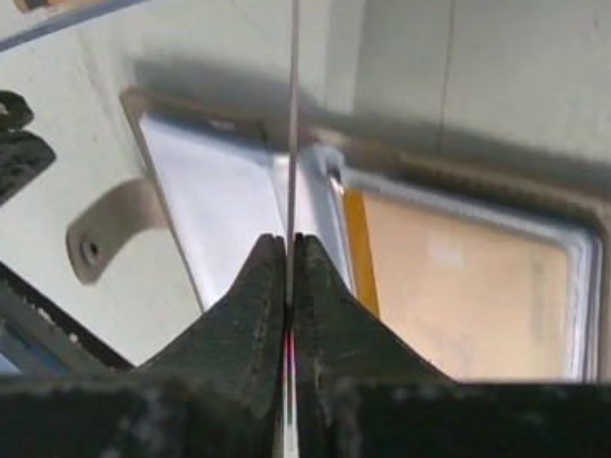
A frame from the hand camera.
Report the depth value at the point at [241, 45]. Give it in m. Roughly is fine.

0.18

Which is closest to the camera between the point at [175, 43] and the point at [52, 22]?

point at [175, 43]

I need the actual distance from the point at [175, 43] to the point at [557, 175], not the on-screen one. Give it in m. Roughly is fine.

0.11

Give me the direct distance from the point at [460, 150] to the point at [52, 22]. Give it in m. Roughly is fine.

0.15

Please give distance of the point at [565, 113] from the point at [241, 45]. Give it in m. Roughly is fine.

0.08

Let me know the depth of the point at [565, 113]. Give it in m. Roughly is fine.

0.13

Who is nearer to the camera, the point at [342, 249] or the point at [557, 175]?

point at [557, 175]

